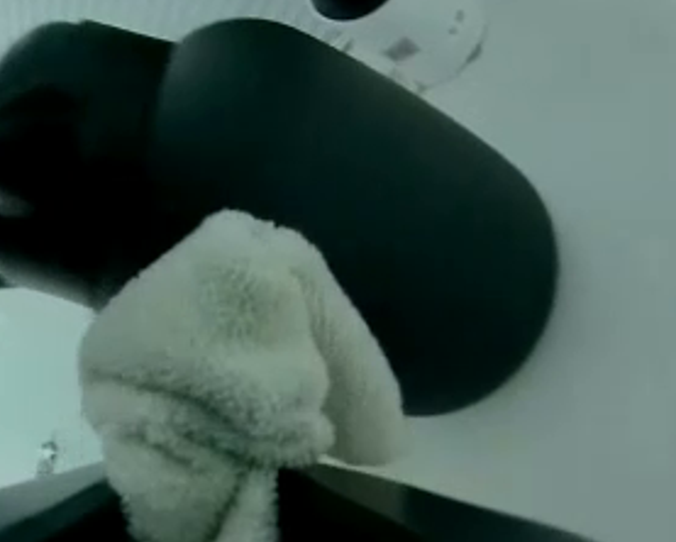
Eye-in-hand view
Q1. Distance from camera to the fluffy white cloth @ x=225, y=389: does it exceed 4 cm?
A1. yes

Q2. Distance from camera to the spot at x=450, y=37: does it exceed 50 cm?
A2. no

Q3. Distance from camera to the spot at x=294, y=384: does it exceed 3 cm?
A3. yes

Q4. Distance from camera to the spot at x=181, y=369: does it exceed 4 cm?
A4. yes

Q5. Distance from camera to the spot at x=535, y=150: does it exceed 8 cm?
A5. yes

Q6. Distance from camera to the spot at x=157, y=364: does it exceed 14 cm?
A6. no

